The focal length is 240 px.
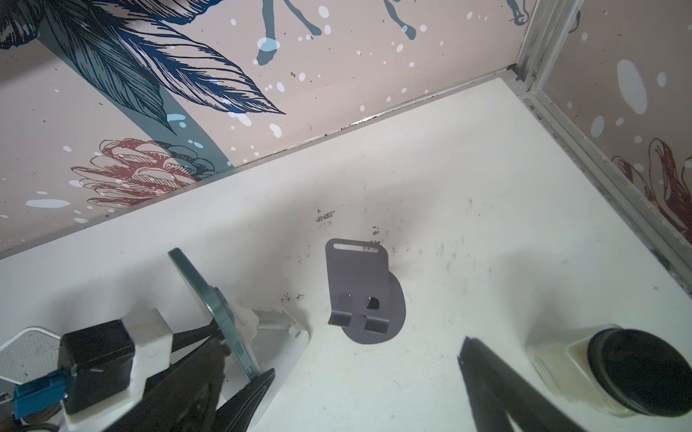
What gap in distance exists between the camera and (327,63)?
37.9 cm

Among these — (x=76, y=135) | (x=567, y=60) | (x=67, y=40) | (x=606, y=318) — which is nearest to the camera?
(x=606, y=318)

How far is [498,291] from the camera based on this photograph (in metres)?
0.27

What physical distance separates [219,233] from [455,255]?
1.184ft

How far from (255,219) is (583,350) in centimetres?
39.5

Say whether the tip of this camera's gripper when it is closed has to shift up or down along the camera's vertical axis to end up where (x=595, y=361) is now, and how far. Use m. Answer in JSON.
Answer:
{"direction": "down", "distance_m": 0.037}

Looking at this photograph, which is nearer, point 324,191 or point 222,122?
point 324,191

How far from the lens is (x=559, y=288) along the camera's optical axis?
0.847ft

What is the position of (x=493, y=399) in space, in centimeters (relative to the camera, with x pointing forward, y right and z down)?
(7.8, 4.8, 5.6)

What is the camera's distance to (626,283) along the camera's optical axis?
0.25 m

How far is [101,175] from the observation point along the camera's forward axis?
456mm

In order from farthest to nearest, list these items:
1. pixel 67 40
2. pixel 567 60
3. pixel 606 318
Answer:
1. pixel 567 60
2. pixel 67 40
3. pixel 606 318

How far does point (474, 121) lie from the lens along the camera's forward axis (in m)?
0.38

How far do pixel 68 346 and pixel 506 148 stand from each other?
0.46 meters

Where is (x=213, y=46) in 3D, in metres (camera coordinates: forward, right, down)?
(0.336, -0.180, -0.216)

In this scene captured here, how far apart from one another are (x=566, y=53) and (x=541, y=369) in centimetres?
41.9

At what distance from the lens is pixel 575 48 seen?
35.3cm

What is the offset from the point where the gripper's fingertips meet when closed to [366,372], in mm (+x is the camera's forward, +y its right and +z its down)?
(172, 24, 113)

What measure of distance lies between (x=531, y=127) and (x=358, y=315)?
0.35 meters

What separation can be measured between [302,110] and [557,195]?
1.290 feet

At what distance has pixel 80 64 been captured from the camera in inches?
12.69

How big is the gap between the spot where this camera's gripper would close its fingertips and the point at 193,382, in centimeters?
5.2

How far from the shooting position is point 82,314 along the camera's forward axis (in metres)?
0.40

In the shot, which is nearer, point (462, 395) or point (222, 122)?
point (462, 395)

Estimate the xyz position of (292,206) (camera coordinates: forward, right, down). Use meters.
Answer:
(0.392, -0.083, -0.011)

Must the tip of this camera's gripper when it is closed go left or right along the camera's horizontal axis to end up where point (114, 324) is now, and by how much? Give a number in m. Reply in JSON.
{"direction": "left", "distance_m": 0.142}

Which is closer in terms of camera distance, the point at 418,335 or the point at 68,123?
the point at 418,335
